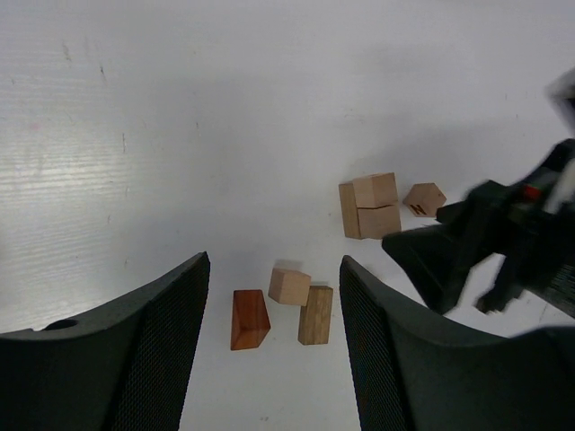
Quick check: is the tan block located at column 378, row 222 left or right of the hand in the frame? right
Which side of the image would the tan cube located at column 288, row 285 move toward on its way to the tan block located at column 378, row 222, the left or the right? right
